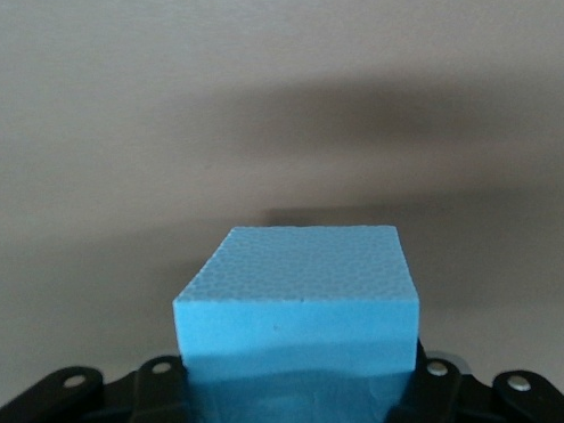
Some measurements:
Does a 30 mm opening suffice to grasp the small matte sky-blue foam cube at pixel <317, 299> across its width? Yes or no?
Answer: no
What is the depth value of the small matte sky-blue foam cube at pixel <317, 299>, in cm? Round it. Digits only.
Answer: 10
